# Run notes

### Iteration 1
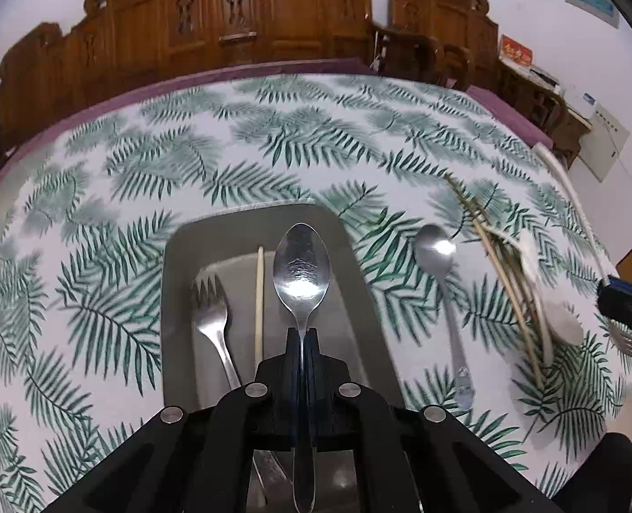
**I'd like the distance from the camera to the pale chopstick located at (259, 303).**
about 19.4 centimeters

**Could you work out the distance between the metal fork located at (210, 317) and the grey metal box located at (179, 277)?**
about 3.6 centimeters

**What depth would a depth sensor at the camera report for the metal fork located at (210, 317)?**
about 17.9 centimeters

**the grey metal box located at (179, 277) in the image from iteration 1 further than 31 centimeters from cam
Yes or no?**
no


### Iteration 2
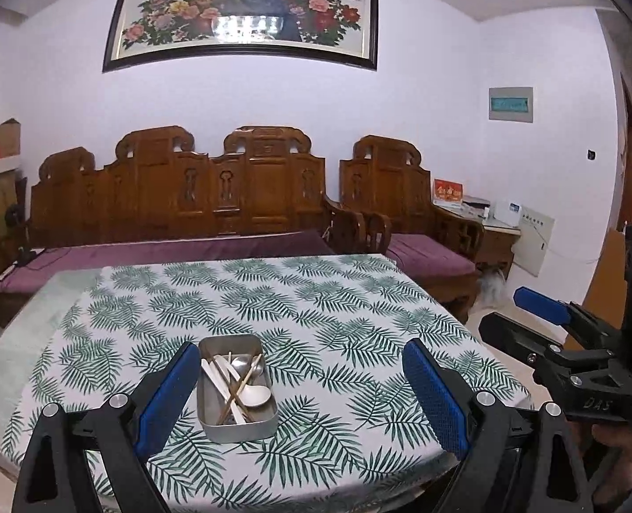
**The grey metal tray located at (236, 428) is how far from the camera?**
about 32.0 centimeters

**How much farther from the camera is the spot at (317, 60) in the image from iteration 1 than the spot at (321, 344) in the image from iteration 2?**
39.4 centimeters

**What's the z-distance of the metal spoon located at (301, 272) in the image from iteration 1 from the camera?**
about 13.6 centimeters

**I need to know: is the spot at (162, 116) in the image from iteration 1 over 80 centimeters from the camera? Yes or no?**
no

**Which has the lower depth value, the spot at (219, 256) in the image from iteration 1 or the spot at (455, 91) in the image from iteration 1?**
the spot at (219, 256) in the image from iteration 1

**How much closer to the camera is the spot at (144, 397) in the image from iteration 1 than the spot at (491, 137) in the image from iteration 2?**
161.1 centimeters

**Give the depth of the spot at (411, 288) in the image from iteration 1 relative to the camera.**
about 22.0 centimeters

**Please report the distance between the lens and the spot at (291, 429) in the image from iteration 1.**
about 6.7 centimeters

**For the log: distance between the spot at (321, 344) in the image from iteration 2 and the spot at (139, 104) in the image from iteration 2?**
about 170.5 centimeters

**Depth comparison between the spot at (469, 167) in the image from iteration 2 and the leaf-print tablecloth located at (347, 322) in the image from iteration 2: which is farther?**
the spot at (469, 167) in the image from iteration 2

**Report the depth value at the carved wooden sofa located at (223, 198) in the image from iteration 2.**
about 150.8 centimeters

